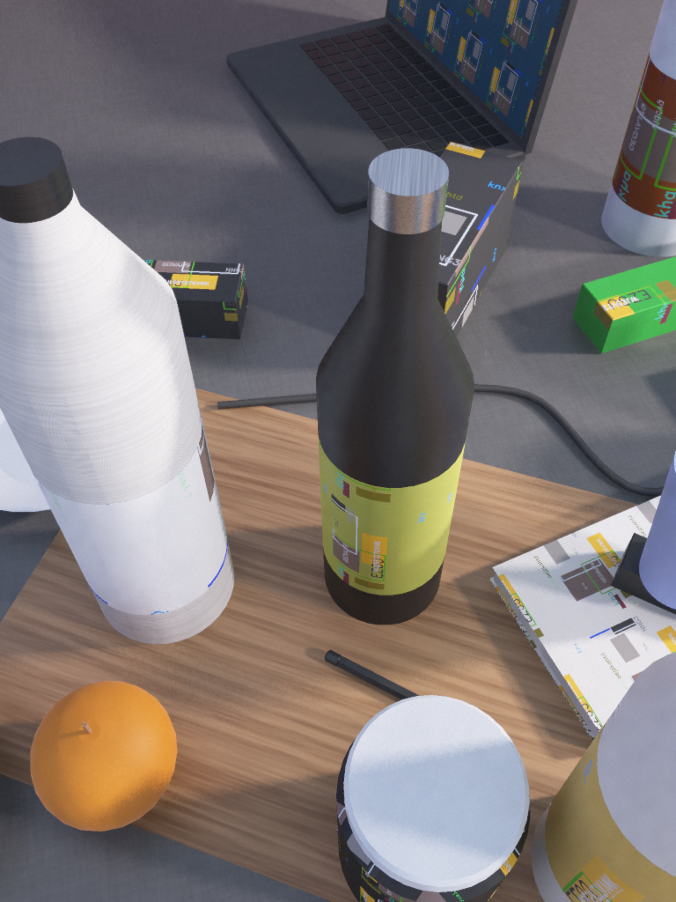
Input: how far away is the point at (562,723) from the pencil at pixel (368,676)
Output: roughly 11.6 cm
Input: Which is closer: the pencil at pixel (368,676), the bottle at pixel (393,406)?
Output: the bottle
Input: So how far away from us is the point at (62,545) in this picture?
Output: roughly 56.8 cm
Input: Which one's further back, the point at (562,723) or the point at (166,333)?
Output: the point at (562,723)
Input: Estimate how far from the lens the point at (567,809) is.
Output: roughly 37.4 cm
Input: Say how far the bottle at pixel (393,406) is from the point at (24,764).
Output: roughly 30.3 cm
Input: Tell me if the point at (24,764) is nearer to the camera than 30 cm. (Y/N)
Output: N
Input: What's the length of the vector from the point at (281,246) to the point at (166,333)?
Output: roughly 42.0 cm
